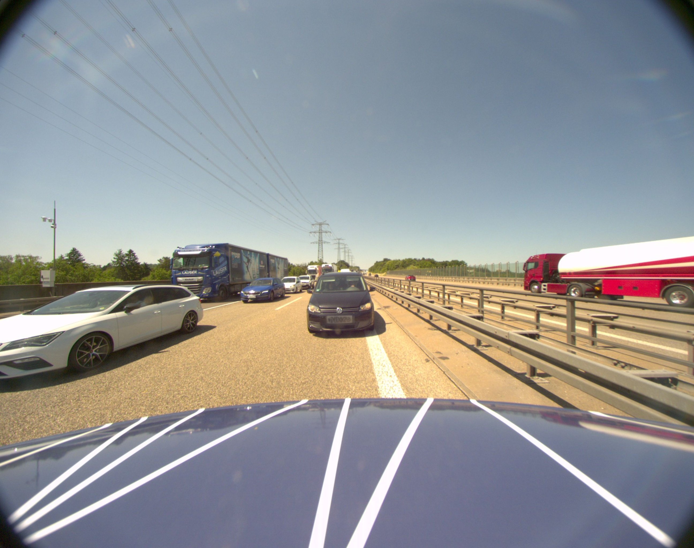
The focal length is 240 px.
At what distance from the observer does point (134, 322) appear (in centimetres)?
508

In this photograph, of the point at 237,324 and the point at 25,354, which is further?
the point at 237,324

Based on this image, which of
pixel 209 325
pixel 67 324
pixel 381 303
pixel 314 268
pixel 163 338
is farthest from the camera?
pixel 314 268

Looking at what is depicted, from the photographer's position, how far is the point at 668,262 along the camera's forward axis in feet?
38.3

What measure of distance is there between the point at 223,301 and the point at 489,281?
129 feet

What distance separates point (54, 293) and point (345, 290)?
1692 cm

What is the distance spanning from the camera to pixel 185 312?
6.68 metres

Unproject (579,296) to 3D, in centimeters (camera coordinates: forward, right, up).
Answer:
(1610, 1529, -133)

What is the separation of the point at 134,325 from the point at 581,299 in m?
24.0

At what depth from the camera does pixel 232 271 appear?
17.4 m

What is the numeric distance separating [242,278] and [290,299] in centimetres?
507

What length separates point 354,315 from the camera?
5.78m

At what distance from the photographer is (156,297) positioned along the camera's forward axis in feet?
19.8

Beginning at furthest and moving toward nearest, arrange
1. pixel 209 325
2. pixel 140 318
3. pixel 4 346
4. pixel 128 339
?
pixel 209 325
pixel 140 318
pixel 128 339
pixel 4 346

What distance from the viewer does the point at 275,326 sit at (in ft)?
26.5

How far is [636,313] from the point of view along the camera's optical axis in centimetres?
1113

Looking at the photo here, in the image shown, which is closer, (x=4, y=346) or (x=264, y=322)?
(x=4, y=346)

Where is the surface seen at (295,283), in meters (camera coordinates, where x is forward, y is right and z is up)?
(21.14, -4.55, -0.58)

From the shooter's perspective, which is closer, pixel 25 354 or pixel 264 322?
pixel 25 354

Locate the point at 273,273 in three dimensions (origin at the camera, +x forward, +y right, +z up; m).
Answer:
(26.47, -8.14, 0.30)

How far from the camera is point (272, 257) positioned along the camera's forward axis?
87.2ft

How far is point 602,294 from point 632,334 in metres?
14.8

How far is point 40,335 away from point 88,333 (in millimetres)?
518
